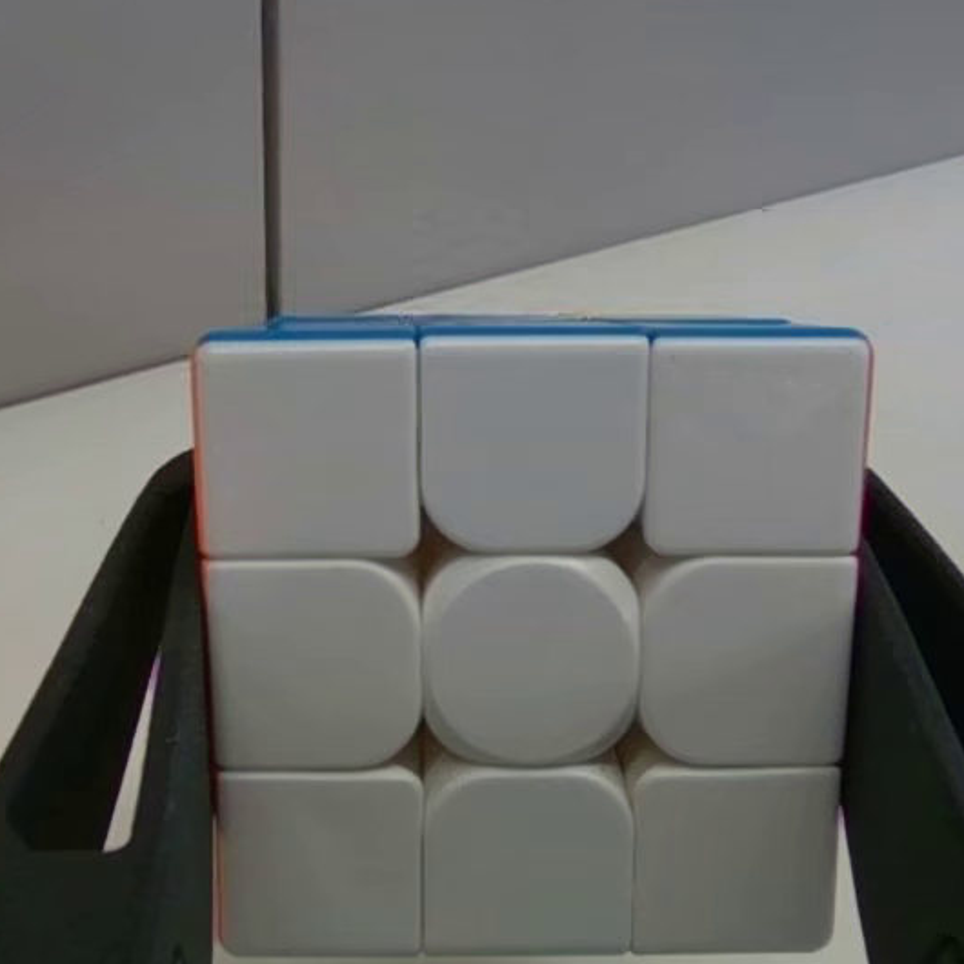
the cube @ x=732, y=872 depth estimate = 11 cm.
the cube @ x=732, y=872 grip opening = 2 cm.
